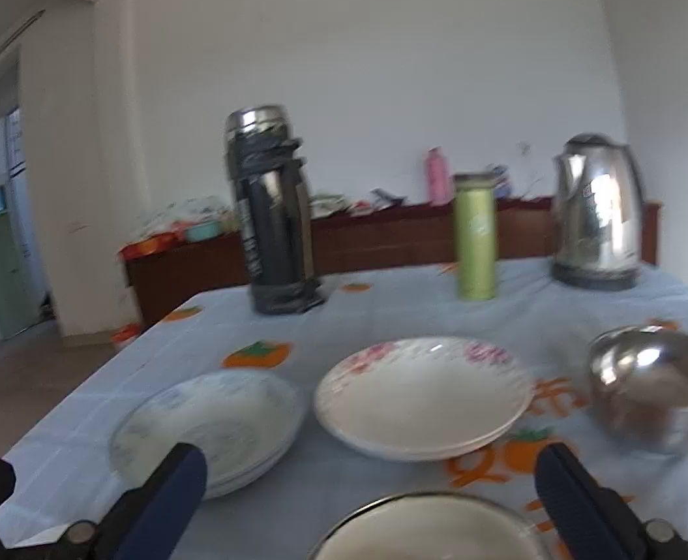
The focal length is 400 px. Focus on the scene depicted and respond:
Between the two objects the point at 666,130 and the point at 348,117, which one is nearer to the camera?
the point at 666,130

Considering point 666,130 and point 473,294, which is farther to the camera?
point 666,130

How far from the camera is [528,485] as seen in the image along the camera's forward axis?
0.210 m

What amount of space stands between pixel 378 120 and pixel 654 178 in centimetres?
183.2

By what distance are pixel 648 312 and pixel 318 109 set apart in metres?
2.491

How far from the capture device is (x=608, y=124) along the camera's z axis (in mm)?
2188

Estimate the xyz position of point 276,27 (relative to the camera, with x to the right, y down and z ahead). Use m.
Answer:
(-0.499, -1.809, 2.412)

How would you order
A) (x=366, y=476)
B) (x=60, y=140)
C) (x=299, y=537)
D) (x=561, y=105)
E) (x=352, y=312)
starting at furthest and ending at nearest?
(x=60, y=140) > (x=561, y=105) > (x=352, y=312) > (x=366, y=476) > (x=299, y=537)

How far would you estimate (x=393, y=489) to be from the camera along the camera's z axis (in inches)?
9.24

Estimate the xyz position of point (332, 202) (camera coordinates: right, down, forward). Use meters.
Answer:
(-0.073, -0.500, 2.532)

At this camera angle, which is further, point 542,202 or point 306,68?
point 306,68

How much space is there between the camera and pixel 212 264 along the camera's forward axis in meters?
2.479

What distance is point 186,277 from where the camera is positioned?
253.0cm

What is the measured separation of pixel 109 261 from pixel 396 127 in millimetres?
2563

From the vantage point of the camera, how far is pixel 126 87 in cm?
265.2

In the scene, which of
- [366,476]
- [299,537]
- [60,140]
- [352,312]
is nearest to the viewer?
[299,537]

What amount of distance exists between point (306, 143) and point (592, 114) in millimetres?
1981

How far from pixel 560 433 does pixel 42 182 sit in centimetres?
431.7

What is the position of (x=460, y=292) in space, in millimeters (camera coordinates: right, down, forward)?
(173, 16, 582)

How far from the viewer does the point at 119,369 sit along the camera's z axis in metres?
0.512

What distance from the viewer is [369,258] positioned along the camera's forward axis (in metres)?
2.350

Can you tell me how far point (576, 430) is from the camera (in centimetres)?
25.0

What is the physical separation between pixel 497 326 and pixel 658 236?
7.647 ft
